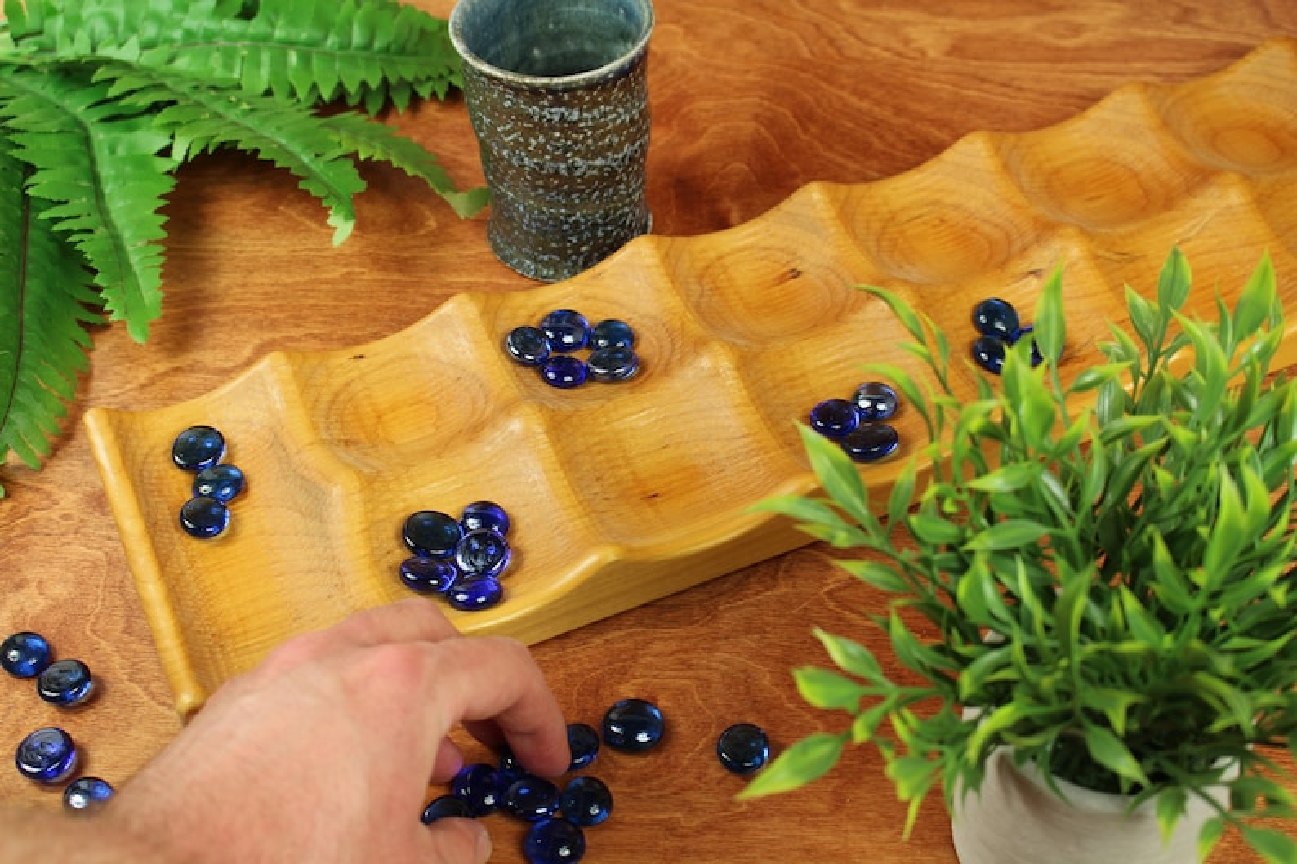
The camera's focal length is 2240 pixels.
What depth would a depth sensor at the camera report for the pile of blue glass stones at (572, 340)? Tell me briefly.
That's 31.8 in.
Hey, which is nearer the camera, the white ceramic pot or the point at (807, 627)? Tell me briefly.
The white ceramic pot is closest.
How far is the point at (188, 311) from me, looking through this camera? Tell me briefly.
The camera is 33.5 in from the point at (188, 311).
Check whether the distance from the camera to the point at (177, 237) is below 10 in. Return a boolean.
False
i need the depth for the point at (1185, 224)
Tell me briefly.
The point at (1185, 224) sits about 33.2 in away.
